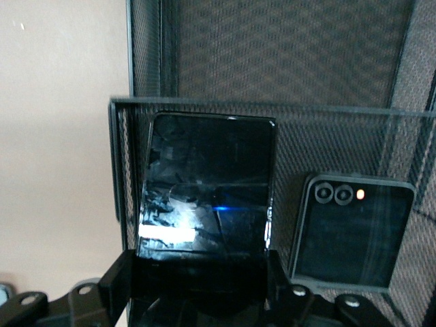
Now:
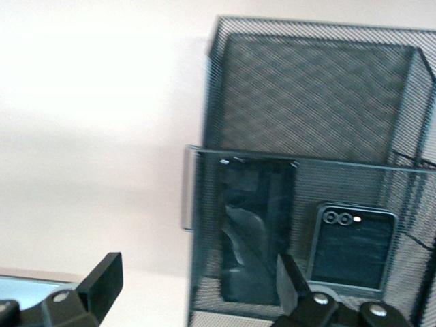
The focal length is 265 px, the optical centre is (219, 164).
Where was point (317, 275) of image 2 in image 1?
[303, 272]
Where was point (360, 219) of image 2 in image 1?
[363, 195]
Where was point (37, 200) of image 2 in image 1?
out of view
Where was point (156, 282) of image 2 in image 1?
hidden
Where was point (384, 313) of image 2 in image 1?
on the gripper
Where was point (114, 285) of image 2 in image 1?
on the gripper
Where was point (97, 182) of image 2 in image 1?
[26, 158]
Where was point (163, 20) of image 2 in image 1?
out of view
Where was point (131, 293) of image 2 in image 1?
hidden
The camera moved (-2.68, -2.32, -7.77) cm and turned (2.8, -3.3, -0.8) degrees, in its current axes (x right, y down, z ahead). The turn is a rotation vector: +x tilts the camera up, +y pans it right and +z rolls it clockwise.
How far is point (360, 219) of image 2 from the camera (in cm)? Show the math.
Same point in image 1: (363, 195)
Lens distortion: small
With the camera's turn undone = (363, 195) rotated by (-2.8, 3.3, 0.8) degrees = (384, 212)
Parallax in x = 384 - 360 = 24 px
Pixels from centre = 384 - 219 = 165 px
Depth = (focal length · move right - pixels from centre · move ahead) / parallax = (265 · (-2.68) - 165 · (-7.77)) / 24 = (-710.2 - (-1282.05)) / 24 = 571.85 / 24 = 23.8 cm
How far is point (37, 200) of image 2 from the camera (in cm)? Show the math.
Same point in image 1: out of view, so can't triangulate
Estimated depth ≈ 43.0 cm
